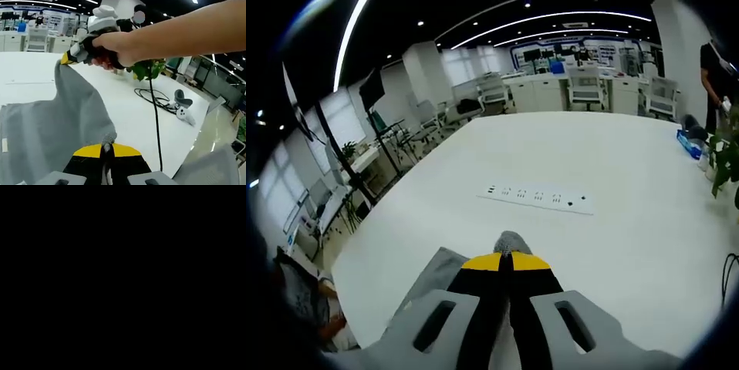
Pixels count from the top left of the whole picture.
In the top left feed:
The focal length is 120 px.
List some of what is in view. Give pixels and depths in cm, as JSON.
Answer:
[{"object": "grey cloth towel", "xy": [48, 127], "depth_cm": 27.2}]

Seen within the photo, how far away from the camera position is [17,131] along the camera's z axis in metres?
0.21

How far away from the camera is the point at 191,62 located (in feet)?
19.16

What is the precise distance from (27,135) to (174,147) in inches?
18.46

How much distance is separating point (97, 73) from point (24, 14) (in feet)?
18.65

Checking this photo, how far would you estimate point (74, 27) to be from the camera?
114.95 inches

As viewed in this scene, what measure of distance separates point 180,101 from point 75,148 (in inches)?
28.45

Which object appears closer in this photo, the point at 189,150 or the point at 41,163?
the point at 41,163

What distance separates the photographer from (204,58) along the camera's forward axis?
5304mm

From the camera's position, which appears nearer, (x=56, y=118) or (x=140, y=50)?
(x=140, y=50)

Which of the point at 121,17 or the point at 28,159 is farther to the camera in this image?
the point at 121,17

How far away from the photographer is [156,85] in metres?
1.08

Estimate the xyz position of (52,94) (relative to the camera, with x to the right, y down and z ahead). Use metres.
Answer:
(-0.276, 0.008, 0.416)

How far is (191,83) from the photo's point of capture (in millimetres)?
5661

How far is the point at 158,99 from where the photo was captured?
2.481 ft

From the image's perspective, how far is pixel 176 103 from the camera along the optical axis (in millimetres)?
753

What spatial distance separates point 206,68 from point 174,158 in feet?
22.49

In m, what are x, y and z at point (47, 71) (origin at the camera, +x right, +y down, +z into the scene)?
(-0.420, -0.117, 0.570)
